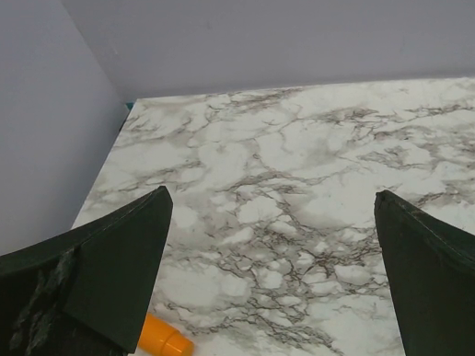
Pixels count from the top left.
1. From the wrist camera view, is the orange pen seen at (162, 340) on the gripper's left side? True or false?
True
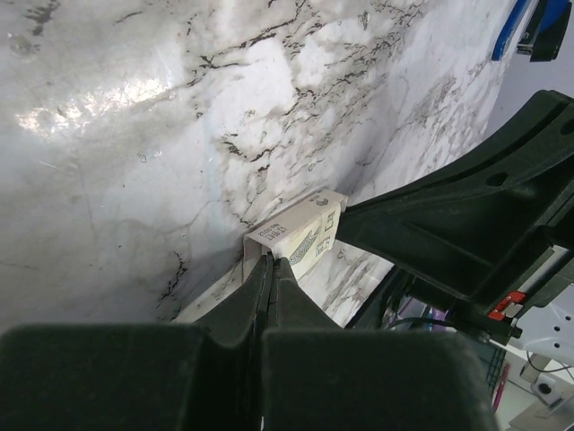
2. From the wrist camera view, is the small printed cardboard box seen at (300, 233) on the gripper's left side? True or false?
False
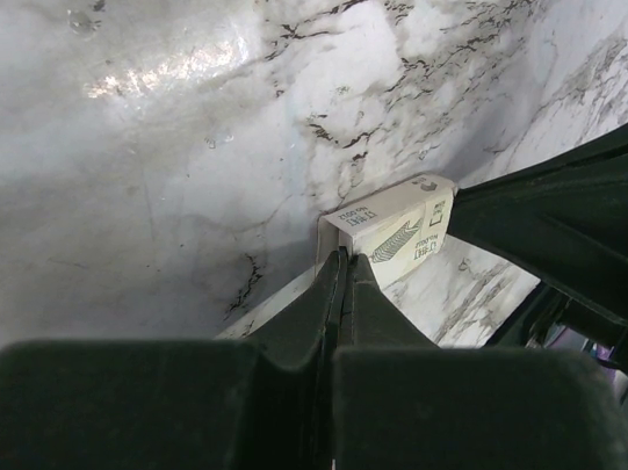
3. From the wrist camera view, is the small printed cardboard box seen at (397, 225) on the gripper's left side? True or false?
False
